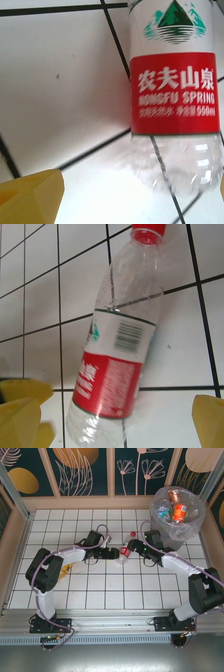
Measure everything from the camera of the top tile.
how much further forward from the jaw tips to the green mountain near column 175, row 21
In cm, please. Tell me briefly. 5.6 cm in the pointing direction.
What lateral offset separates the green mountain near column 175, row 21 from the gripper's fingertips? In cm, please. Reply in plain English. For the green mountain near column 175, row 21: 2.0 cm to the right.
